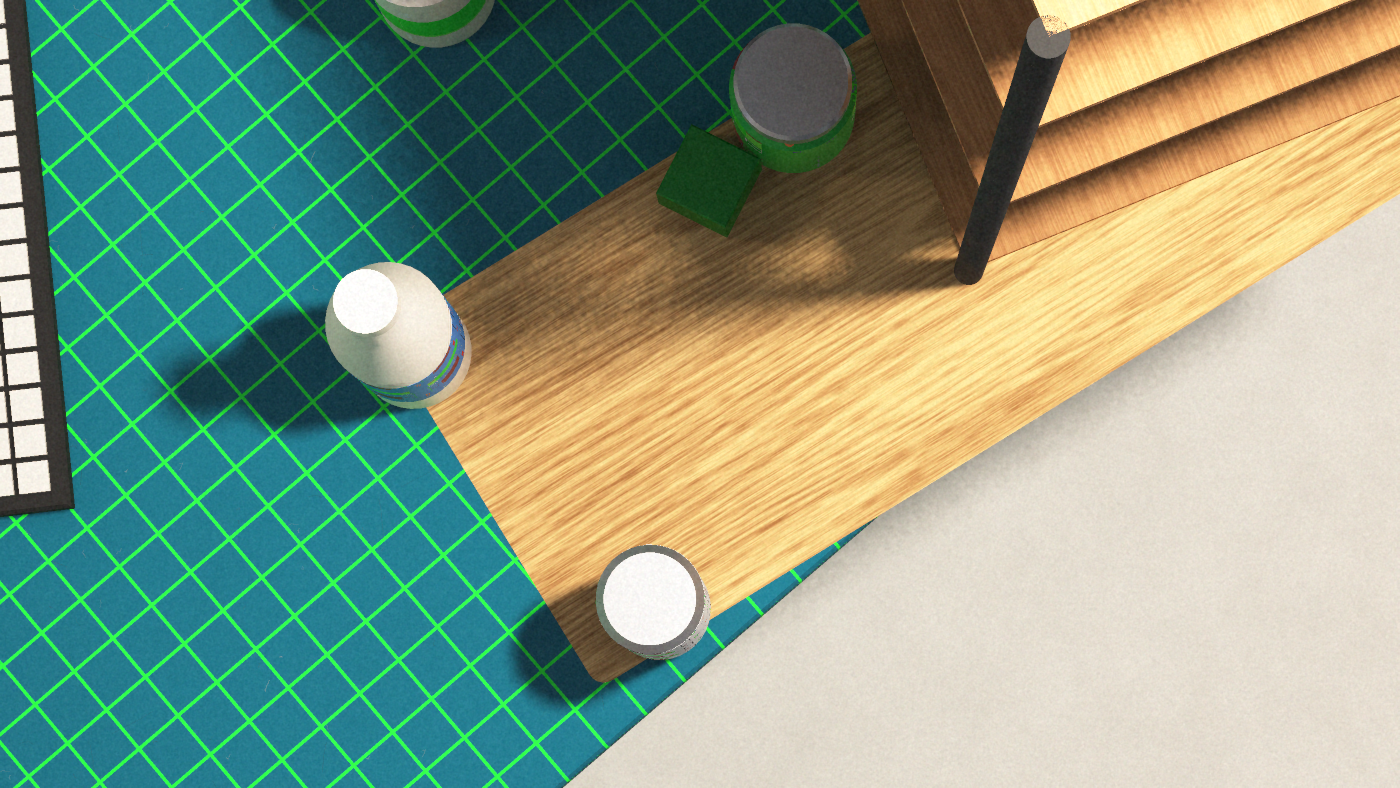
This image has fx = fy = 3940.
what's the real distance the bottle at (398,335) to the jar at (793,98)
In centimeters, please. No need to be exact. Answer in a sentence. The bottle at (398,335) and the jar at (793,98) sit about 24 centimeters from each other.
The can at (653,602) is how far from the camera? In centimeters, please. No need to be exact. Answer in a sentence. As far as I can tell, the can at (653,602) is 191 centimeters from the camera.
How far is the cube at (709,181) from me, looking through this camera? In centimeters, please. No need to be exact. Answer in a sentence. The distance between the lens and the cube at (709,181) is 202 centimeters.
Distance of the bottle at (398,335) from the lens? In centimeters, please. No need to be exact. Tell me briefly. The camera depth at the bottle at (398,335) is 187 centimeters.
